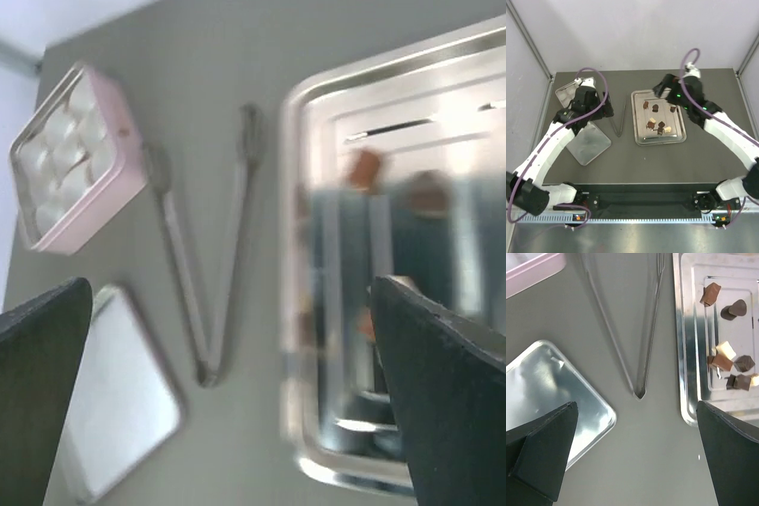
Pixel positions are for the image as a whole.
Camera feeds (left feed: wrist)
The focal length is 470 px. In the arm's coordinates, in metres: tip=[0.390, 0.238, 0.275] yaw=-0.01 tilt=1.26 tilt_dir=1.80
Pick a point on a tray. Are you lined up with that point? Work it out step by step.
Tray: pixel (331, 434)
Going straight down, the gripper lands at: (430, 334)
Offset right in the image ≈ -0.086 m
Offset up in the image ≈ -0.076 m
Image right, in the arm's axes = (cos(yaw), sin(yaw)) = (cos(-0.01), sin(-0.01)) = (1.000, -0.010)
Image up, in the arm's axes = (-sin(yaw), cos(yaw)) = (0.010, 1.000)
Move = offset right × image right + offset up × image up = -0.086 × (1.000, -0.010) + (-0.076) × (0.010, 1.000) = (-0.087, -0.075) m
Target = tip + move = (0.390, 0.238) + (-0.087, -0.075) = (0.303, 0.163) m
Length of the move = √((-0.087)² + (-0.075)²) = 0.115 m
Lined up (within 0.02 m)? 0.115 ≥ 0.02, so no
